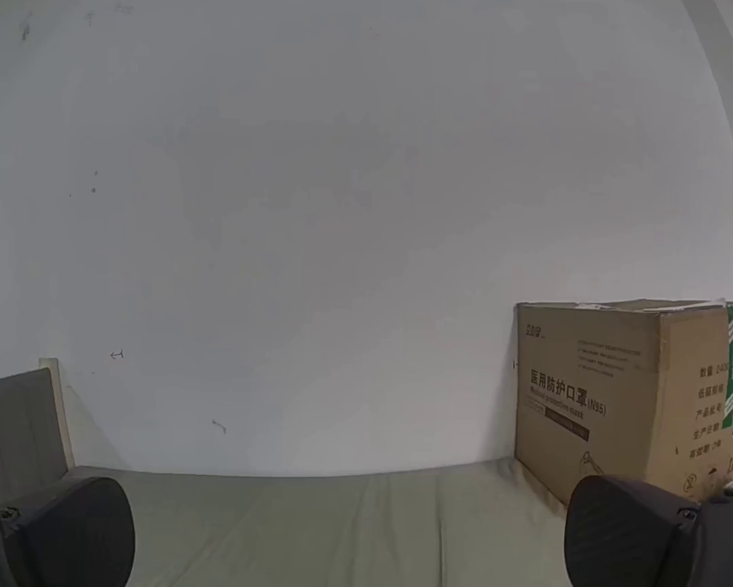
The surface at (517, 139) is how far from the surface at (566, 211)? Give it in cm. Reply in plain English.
The surface at (566, 211) and the surface at (517, 139) sit about 28.1 cm from each other.
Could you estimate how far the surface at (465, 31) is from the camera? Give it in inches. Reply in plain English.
The depth of the surface at (465, 31) is 44.4 in.
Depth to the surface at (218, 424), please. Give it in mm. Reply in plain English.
The distance from the camera to the surface at (218, 424) is 1070 mm.
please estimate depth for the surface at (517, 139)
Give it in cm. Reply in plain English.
In this image, the depth of the surface at (517, 139) is roughly 113.6 cm.
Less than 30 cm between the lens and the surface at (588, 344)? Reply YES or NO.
NO
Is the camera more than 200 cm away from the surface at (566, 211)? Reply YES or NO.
NO
